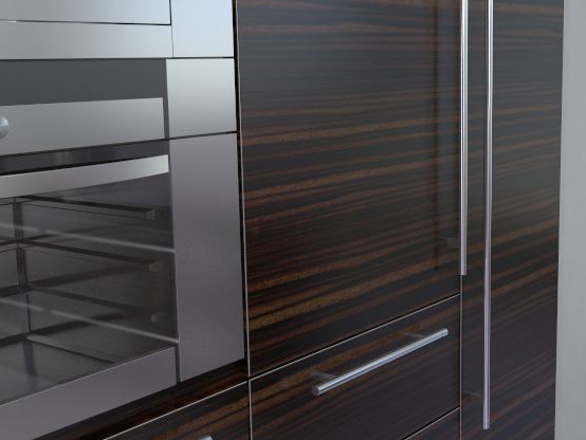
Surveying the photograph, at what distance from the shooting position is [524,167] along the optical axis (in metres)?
2.58

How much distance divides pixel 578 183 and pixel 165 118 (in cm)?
189

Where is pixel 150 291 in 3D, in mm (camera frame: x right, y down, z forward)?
(-233, 117, 1540)

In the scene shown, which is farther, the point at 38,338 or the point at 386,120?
the point at 386,120

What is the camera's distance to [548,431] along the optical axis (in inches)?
113

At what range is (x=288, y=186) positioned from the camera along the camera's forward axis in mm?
1792

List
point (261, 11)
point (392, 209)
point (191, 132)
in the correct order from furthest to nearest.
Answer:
point (392, 209) > point (261, 11) > point (191, 132)

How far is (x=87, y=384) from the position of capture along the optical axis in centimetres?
145

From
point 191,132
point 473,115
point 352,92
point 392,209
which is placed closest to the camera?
point 191,132

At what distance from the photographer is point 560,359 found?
3044mm

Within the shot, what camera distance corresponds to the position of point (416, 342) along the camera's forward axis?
6.96ft

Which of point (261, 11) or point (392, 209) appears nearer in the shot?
point (261, 11)

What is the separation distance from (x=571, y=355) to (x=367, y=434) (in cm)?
129

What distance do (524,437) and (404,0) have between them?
54.2 inches

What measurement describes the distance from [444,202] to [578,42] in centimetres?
101

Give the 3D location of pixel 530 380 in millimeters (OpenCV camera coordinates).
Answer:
(695, 469, 2729)

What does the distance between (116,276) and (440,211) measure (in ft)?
3.27

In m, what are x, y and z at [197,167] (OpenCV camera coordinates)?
(-0.16, -0.09, 1.60)

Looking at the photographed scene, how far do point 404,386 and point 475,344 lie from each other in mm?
343

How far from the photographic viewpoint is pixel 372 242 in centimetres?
203

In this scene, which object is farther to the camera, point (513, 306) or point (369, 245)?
point (513, 306)

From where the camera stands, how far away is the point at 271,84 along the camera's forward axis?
1.73m

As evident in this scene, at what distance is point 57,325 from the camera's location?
1.40 meters
